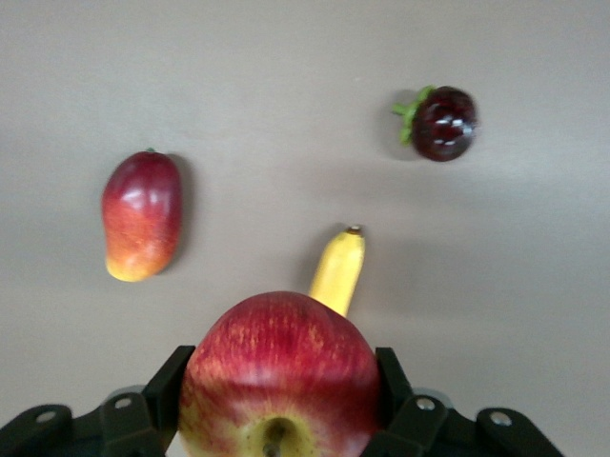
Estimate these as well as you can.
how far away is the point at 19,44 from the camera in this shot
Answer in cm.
33.1 cm
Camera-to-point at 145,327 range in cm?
38.6 cm
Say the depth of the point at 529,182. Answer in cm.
35.6 cm
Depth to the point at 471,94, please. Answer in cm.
34.0 cm
